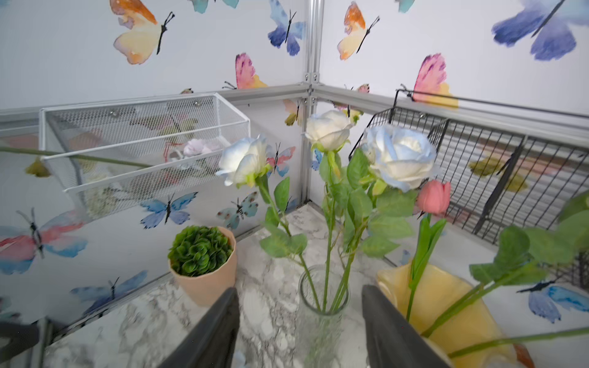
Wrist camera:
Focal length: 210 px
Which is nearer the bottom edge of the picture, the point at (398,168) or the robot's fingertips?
The robot's fingertips are closer to the bottom edge than the point at (398,168).
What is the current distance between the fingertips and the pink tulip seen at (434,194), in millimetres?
Around 258 millimetres, I'd say.
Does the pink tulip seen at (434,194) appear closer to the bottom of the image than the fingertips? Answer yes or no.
No.
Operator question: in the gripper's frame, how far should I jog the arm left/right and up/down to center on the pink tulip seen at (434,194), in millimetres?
To center the pink tulip seen at (434,194) on the tool axis, the gripper moves 182 millimetres right and 47 millimetres down.
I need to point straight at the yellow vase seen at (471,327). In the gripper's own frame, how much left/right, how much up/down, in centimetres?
It's 23 centimetres right and 19 centimetres down in the gripper's frame.
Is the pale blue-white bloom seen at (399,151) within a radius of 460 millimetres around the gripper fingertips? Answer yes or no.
Yes.
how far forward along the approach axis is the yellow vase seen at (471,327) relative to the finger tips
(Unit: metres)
Estimated 0.10 metres.
